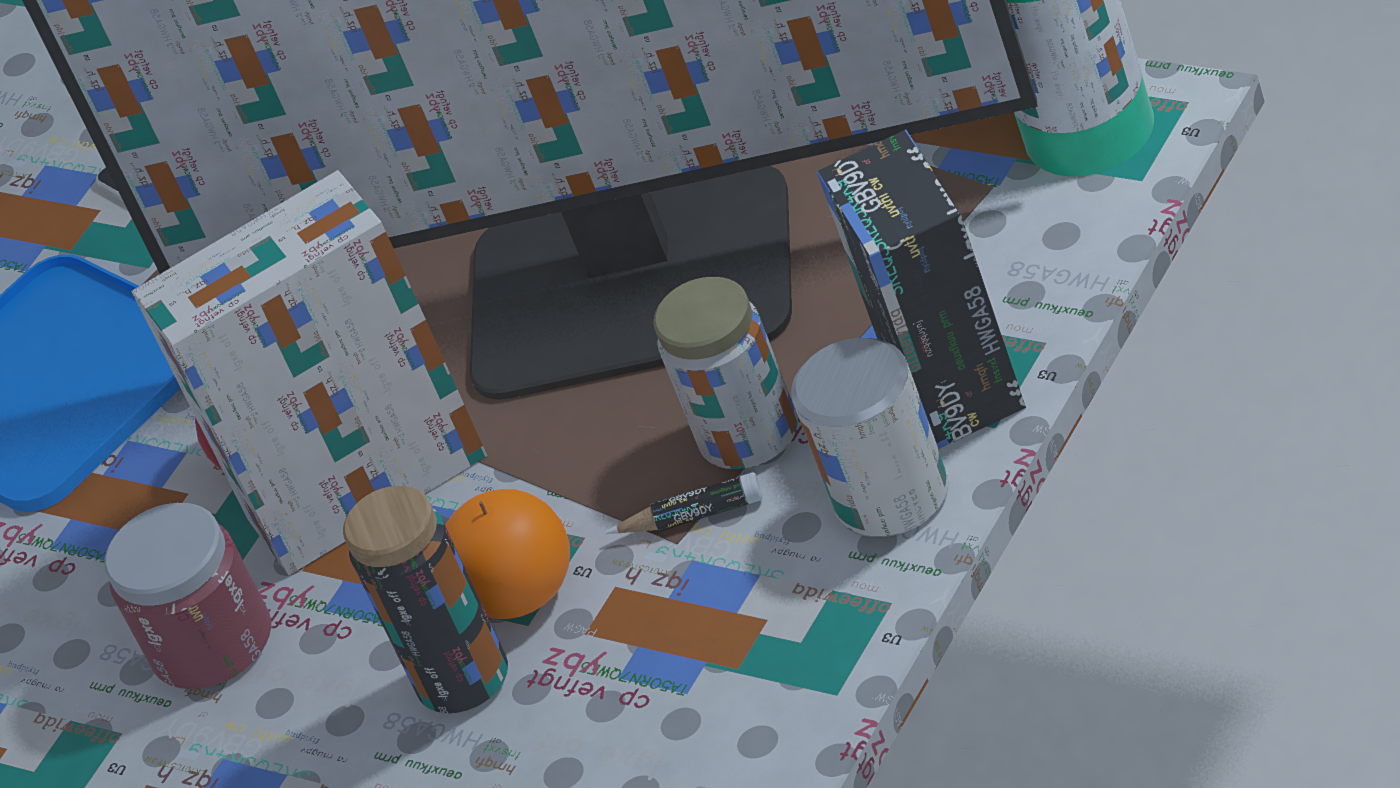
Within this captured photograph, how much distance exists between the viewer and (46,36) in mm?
3057

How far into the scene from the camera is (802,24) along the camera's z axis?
10.023ft

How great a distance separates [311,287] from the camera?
3.00 metres

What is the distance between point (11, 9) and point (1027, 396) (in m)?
0.98

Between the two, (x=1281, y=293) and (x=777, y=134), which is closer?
(x=777, y=134)

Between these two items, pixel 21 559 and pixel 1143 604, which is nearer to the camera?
pixel 21 559

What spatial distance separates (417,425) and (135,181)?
249 mm

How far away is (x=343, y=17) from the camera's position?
3047 mm

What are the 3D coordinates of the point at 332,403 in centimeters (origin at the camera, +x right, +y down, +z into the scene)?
(-23.3, 0.6, 305.7)

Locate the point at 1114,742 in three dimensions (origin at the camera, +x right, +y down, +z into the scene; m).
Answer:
(0.316, 0.266, 3.669)

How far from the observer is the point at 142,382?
10.784ft

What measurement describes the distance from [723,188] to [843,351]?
319mm

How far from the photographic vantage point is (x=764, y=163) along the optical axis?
3138 millimetres

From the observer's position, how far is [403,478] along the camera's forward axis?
10.232ft

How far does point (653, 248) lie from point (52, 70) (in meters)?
0.60

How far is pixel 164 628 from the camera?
302.2 centimetres

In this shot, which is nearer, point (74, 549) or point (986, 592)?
point (74, 549)
